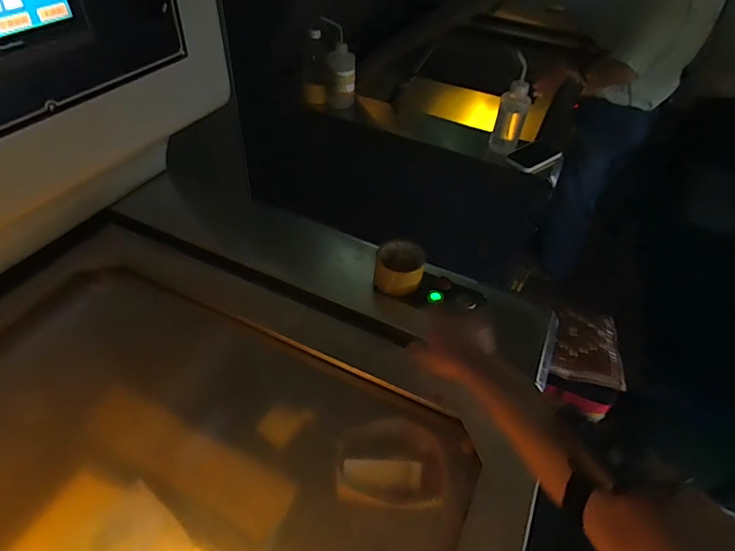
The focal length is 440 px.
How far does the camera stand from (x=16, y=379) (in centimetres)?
79.1

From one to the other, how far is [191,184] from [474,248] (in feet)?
2.781

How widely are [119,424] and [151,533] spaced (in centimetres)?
24.5

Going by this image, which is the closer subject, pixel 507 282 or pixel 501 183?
pixel 501 183

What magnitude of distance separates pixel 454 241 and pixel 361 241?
318mm

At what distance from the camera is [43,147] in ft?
2.008

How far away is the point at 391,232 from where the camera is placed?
1540 millimetres

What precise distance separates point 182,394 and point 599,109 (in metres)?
1.578

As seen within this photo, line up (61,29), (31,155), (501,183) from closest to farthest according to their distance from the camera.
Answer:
(61,29) → (31,155) → (501,183)

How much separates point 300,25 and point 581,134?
1.120 meters

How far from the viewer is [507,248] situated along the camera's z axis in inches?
52.68

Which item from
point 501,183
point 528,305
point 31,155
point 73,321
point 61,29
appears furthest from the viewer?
point 501,183

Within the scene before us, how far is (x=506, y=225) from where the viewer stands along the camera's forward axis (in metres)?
1.292

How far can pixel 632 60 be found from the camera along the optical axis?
56.55 inches

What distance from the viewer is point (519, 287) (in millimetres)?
1400

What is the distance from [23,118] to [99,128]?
16.7 cm

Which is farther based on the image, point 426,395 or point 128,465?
point 128,465

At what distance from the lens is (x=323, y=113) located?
130.7 centimetres

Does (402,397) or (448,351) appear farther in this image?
(402,397)

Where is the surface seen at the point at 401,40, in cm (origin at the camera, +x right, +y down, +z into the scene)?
(15.8, -105.8, 199.7)

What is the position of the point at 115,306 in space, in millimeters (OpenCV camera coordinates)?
(-496, 61, 888)

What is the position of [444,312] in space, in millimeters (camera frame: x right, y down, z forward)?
(119, 57, 671)

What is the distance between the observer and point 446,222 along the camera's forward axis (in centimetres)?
142.4
